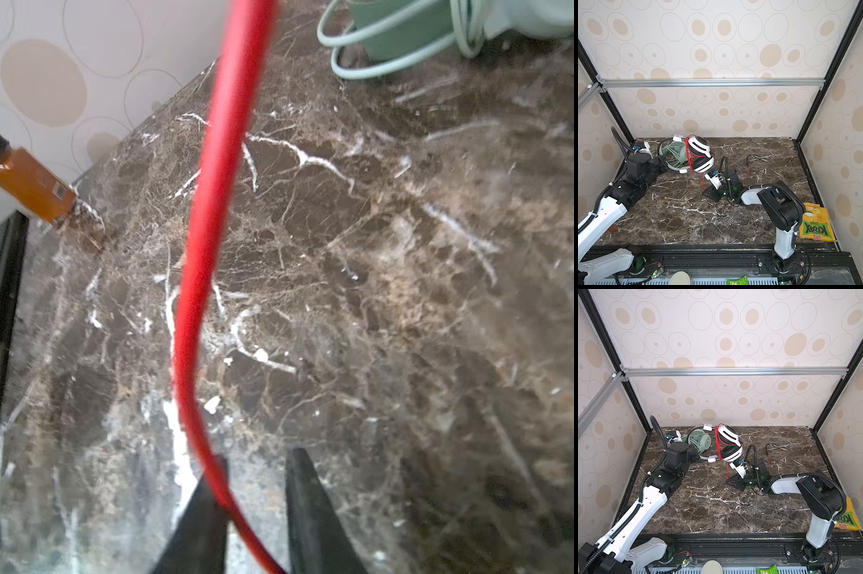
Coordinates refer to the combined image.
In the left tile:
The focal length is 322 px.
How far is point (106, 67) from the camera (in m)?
0.48
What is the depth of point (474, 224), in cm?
17.3
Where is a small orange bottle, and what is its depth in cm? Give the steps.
Pixel: (28, 180)
Endpoints: (12, 196), (40, 163)
Size in the image = √((40 - 12)² + (196 - 163)²) = 43 px
True size ≈ 5.1 cm
Distance from the camera = focal length · true size / size in the image = 322 · 5.1 / 43 = 38.2 cm
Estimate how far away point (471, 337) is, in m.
0.15
